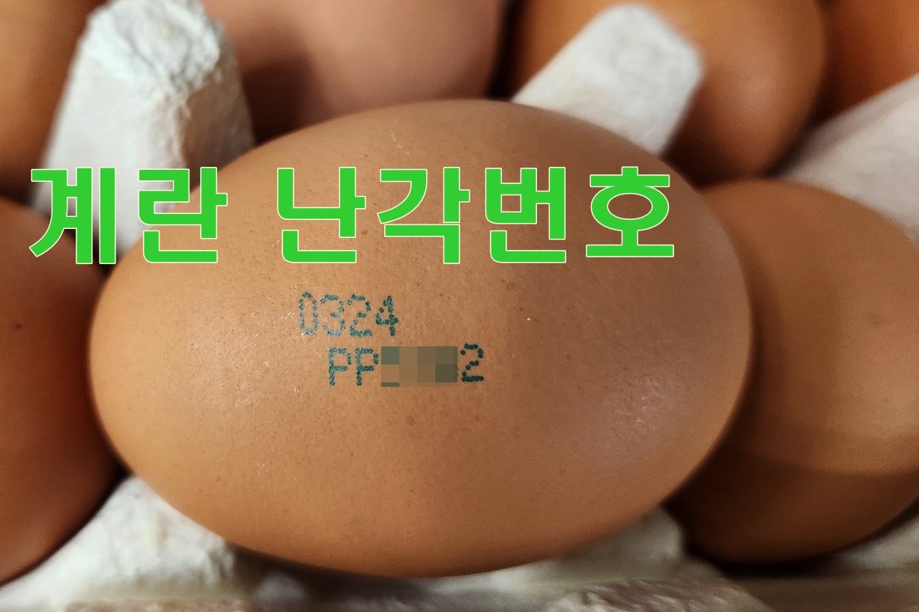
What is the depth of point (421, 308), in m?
0.06
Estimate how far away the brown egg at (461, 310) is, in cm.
7.7
